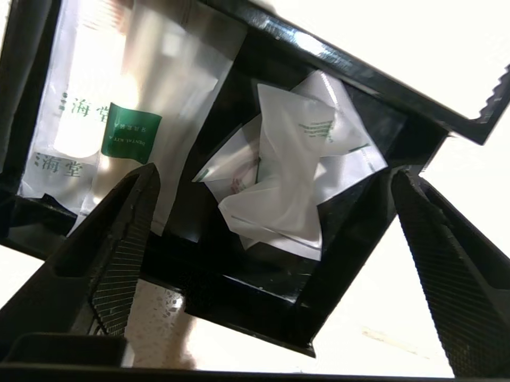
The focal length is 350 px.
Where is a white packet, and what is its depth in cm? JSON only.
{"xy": [270, 214], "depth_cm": 18.3}
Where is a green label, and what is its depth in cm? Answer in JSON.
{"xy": [130, 131], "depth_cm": 18.0}
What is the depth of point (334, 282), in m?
0.207
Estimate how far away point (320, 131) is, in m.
0.179
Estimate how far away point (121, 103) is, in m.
0.173
